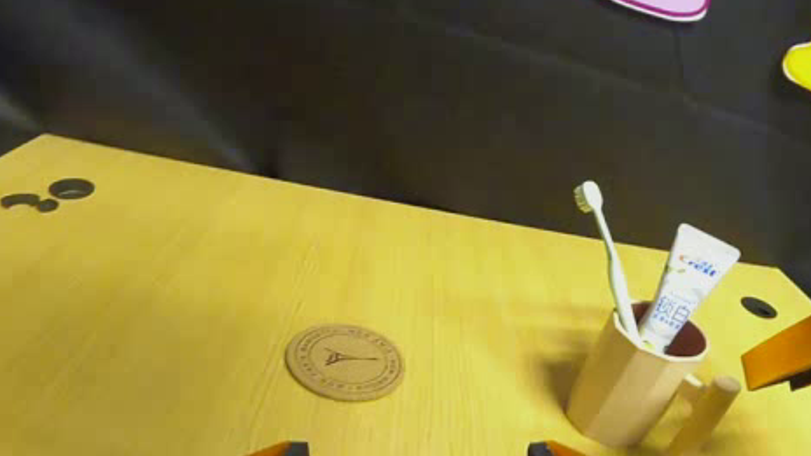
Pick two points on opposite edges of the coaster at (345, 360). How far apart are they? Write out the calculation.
True span: about 9.0 cm
Edge pixels: (283, 355), (403, 370)
Span in the image = sqrt((403 - 283)^2 + (370 - 355)^2) = 121 px
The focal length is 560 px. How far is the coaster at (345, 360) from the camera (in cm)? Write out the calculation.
Distance from the camera = focal length * true span / span in the image = 560 * 9.0 / 121 = 41.7 cm
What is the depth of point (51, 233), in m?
0.445
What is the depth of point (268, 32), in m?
0.551
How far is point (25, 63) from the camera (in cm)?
53.7
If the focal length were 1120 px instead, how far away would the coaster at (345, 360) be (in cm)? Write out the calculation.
Distance from the camera = focal length * true span / span in the image = 1120 * 9.0 / 121 = 83.3 cm
